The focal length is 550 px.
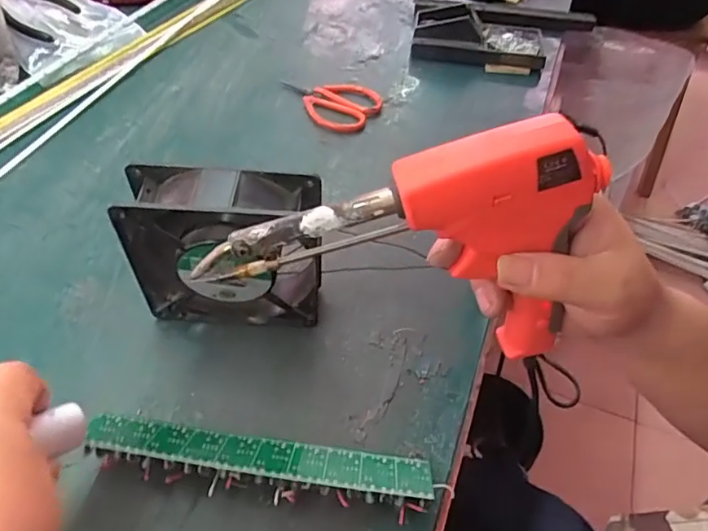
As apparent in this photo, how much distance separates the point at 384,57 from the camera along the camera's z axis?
25.43 inches

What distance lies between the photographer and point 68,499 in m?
0.304

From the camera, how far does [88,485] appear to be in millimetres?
309

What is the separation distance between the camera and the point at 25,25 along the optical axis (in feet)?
1.996

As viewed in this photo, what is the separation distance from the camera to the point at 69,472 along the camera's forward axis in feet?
1.012

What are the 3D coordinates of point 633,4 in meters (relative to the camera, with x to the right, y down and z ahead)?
(0.593, -0.554, 1.163)

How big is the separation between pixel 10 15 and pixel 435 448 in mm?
642

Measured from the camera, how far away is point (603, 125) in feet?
2.869

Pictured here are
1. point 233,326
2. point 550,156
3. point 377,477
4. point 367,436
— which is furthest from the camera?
point 233,326

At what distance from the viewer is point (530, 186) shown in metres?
0.241

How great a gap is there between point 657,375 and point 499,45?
17.48 inches

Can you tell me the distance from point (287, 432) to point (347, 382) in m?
0.054

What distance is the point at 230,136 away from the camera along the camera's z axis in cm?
54.0

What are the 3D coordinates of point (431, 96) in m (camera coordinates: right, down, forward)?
(0.088, -0.192, 0.621)

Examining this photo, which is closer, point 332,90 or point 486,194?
point 486,194

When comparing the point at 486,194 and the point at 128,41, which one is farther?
the point at 128,41

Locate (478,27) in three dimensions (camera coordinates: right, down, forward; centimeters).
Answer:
(14.6, -27.8, 63.9)

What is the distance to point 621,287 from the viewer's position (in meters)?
0.266

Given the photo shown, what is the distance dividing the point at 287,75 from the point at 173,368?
375 mm

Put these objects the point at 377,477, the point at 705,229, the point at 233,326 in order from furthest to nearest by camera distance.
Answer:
1. the point at 705,229
2. the point at 233,326
3. the point at 377,477

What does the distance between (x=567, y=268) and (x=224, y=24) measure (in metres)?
0.592

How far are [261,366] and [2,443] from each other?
19.3 centimetres

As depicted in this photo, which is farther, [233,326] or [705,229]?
[705,229]
